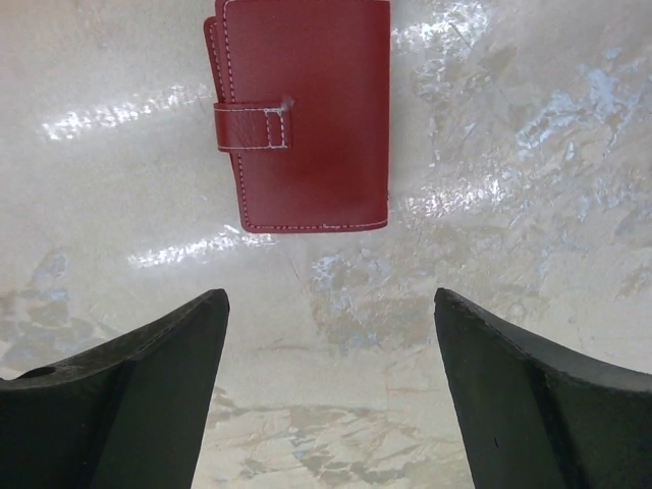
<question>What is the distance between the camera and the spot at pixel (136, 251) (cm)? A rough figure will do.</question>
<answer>It's roughly 23 centimeters from the lens.</answer>
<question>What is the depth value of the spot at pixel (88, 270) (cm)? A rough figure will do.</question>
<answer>About 24 centimeters from the camera.</answer>
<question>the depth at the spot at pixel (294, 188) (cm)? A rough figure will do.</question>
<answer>Looks like 19 centimeters.</answer>
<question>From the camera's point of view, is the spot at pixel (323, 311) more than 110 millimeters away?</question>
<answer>Yes.</answer>
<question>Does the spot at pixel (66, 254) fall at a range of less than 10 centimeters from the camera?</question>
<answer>No.</answer>
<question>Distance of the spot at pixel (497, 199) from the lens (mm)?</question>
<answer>It's roughly 215 millimeters from the lens.</answer>
